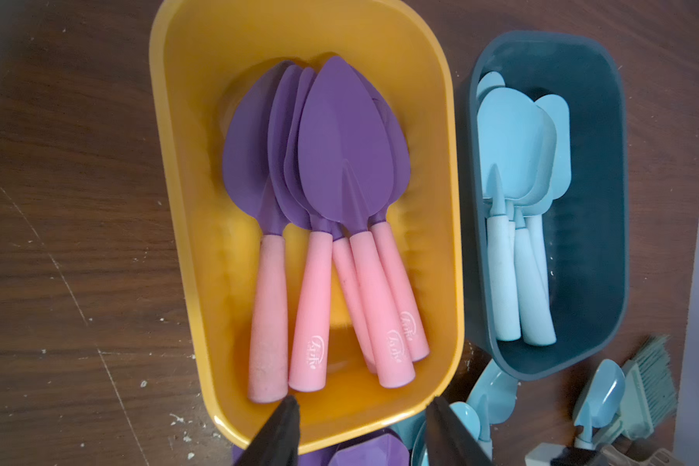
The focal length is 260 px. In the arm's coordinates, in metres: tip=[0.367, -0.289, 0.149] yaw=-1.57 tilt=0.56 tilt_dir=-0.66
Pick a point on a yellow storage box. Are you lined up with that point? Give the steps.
Yellow storage box: pixel (165, 120)
Where the gripper would land: (313, 320)
Error right in the image ≈ -0.074 m
Error up in the image ≈ 0.104 m
Image right, in the arm's axes = (cos(yaw), sin(yaw)) = (cos(-1.57), sin(-1.57)) = (0.001, -1.000)
Image up, in the arm's axes = (-sin(yaw), cos(yaw)) = (1.000, 0.001)
Move = error right × image right + error up × image up = -0.074 × (0.001, -1.000) + 0.104 × (1.000, 0.001) = (0.104, 0.074) m
Target = tip + move = (0.367, -0.289) + (0.104, 0.074) = (0.471, -0.215) m
Distance to move = √(0.104² + 0.074²) = 0.128 m
Lined up (within 0.02 m)? 0.128 ≥ 0.02, so no
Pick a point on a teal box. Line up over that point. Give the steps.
Teal box: pixel (620, 201)
Where the gripper would land: (313, 320)
Error right in the image ≈ 0.297 m
Error up in the image ≈ 0.084 m
Image right, in the arm's axes = (cos(yaw), sin(yaw)) = (cos(-1.57), sin(-1.57)) = (0.001, -1.000)
Image up, in the arm's axes = (-sin(yaw), cos(yaw)) = (1.000, 0.001)
Move = error right × image right + error up × image up = 0.297 × (0.001, -1.000) + 0.084 × (1.000, 0.001) = (0.084, -0.297) m
Target = tip + move = (0.367, -0.289) + (0.084, -0.297) = (0.451, -0.586) m
Distance to move = √(0.084² + (-0.297)²) = 0.309 m
Lined up before moving (within 0.02 m)? 0.309 ≥ 0.02, so no
